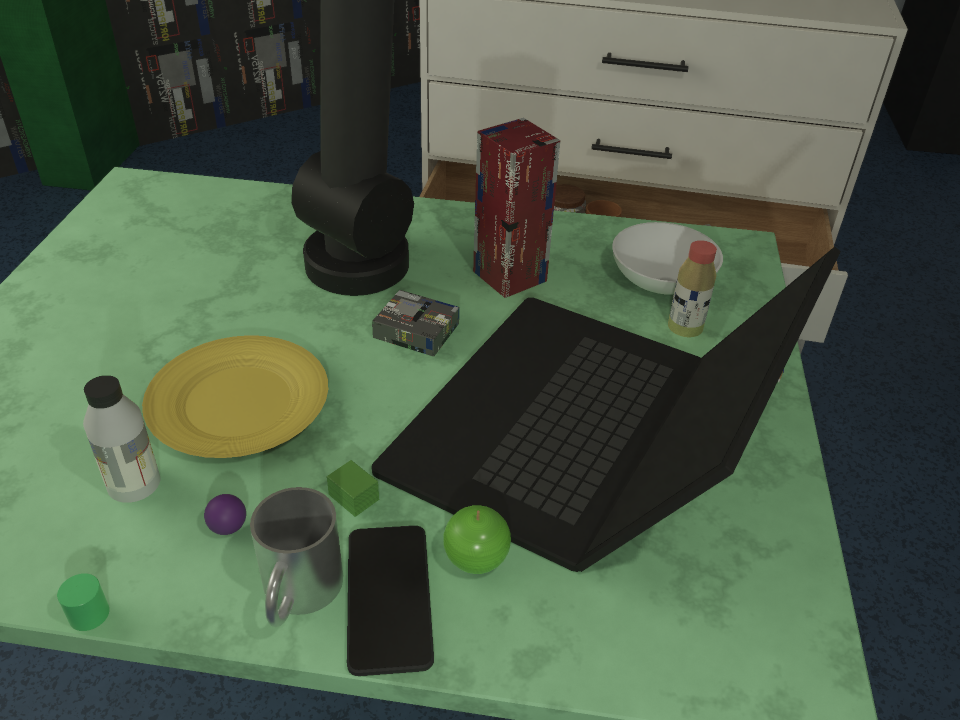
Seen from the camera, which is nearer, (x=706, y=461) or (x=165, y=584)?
(x=706, y=461)

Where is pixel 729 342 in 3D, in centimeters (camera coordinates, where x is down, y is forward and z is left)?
(-1.9, 94.7, -26.9)

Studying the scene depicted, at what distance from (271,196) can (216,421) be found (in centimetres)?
47.7

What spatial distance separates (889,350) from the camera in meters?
2.199

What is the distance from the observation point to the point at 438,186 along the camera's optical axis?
1.892m

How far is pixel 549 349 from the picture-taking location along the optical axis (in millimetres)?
1023

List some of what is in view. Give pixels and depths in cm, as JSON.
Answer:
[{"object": "mug", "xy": [298, 569], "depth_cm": 71.7}, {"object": "ball", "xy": [225, 514], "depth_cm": 79.7}]

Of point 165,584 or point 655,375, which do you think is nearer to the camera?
point 165,584

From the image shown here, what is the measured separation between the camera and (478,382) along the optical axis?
975 mm

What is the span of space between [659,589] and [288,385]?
0.453 metres

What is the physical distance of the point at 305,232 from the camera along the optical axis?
4.008ft

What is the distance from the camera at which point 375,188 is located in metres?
1.034

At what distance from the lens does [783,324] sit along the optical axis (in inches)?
31.56

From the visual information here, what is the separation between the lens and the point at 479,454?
89.2cm

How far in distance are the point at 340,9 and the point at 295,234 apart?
0.364 m

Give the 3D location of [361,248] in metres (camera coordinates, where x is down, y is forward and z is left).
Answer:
(-0.135, 1.063, 0.143)

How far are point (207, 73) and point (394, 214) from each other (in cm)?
212.5

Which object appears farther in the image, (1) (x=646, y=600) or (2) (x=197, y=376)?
(2) (x=197, y=376)
